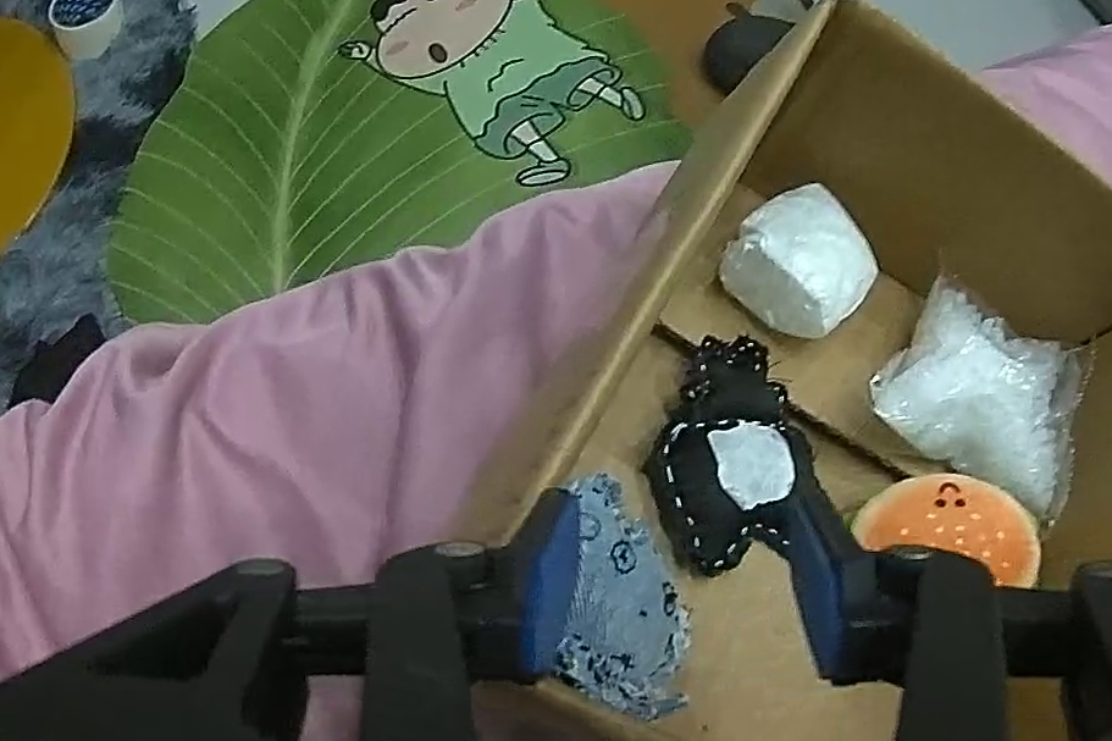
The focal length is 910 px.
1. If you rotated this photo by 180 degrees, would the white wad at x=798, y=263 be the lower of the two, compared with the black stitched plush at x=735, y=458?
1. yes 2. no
1
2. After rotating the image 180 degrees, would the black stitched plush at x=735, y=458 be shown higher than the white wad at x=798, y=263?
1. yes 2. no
1
